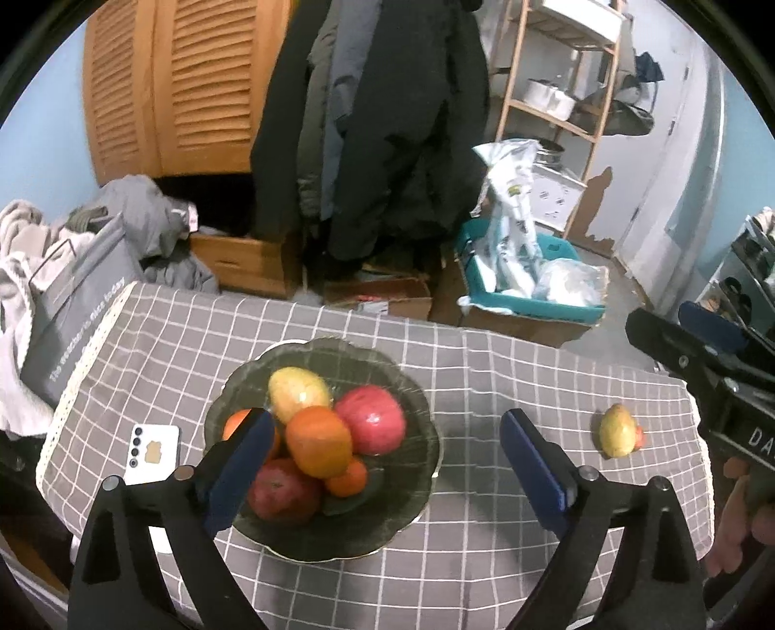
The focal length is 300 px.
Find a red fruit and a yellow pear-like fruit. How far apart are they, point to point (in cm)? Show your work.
Red fruit: pixel (372, 414), depth: about 26.8 cm
Yellow pear-like fruit: pixel (294, 388), depth: about 27.9 cm
Offset across the image: about 8.0 cm
Depth offset = 27.9 - 26.8 = 1.1 cm
Distance = sqrt(offset across the image^2 + depth offset^2) = sqrt(8.0^2 + 1.1^2) = 8.1 cm
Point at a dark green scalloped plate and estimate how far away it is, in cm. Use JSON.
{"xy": [364, 530], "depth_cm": 24.2}
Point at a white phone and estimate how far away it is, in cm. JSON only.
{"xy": [151, 456], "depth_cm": 24.1}
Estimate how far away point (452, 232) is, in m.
0.629
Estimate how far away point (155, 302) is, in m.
0.366
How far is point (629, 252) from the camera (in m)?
1.408
